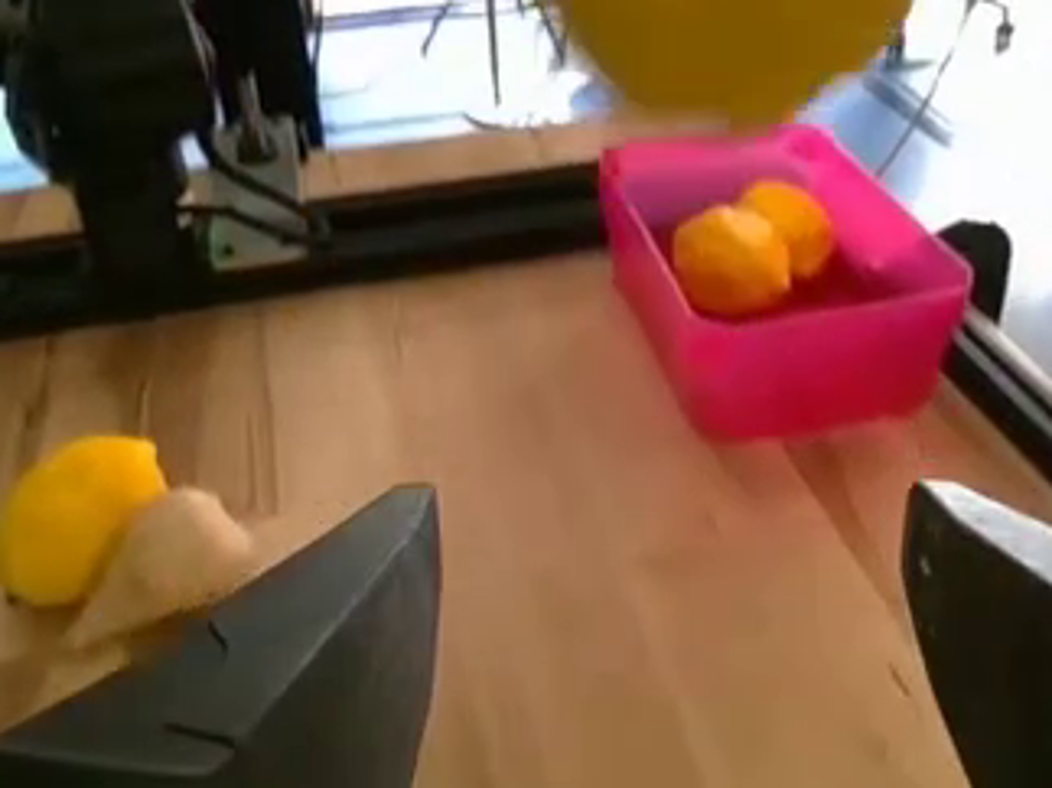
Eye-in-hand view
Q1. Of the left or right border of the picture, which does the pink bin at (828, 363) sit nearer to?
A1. right

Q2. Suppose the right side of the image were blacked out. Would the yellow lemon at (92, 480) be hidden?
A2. no

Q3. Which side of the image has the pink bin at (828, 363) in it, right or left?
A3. right

